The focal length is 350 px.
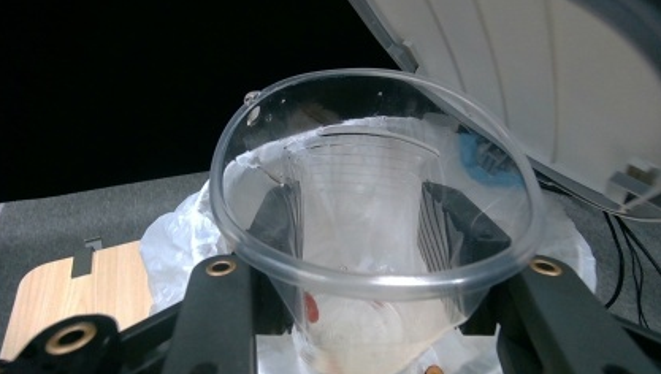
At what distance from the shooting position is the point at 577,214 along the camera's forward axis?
141.7cm

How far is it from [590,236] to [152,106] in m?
1.637

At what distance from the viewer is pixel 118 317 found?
1.282ft

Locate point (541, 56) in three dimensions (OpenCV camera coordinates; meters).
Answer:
(0.089, -0.055, 0.144)

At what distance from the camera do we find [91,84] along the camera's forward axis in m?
0.937

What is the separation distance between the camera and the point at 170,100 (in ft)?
3.413

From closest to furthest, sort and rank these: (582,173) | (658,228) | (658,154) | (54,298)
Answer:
(658,154), (582,173), (54,298), (658,228)

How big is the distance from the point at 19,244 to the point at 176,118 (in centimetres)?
73.0

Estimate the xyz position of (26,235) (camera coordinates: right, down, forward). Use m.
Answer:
(-1.081, 0.172, 1.216)

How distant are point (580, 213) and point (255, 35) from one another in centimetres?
143.8

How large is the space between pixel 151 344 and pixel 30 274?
0.501 meters

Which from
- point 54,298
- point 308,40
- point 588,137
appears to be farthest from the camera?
point 308,40

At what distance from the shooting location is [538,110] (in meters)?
0.174

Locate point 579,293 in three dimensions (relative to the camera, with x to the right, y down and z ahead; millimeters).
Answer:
(47, 20, 64)

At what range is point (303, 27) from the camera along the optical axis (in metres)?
1.001

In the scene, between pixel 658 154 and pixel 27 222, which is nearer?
pixel 658 154

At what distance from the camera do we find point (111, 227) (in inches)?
49.41

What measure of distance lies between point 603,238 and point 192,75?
5.219ft

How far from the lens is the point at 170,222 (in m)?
0.195

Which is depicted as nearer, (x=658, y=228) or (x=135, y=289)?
(x=135, y=289)

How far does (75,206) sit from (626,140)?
1621 millimetres

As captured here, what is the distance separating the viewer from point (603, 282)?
1.186m

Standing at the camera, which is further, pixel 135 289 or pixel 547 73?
pixel 135 289
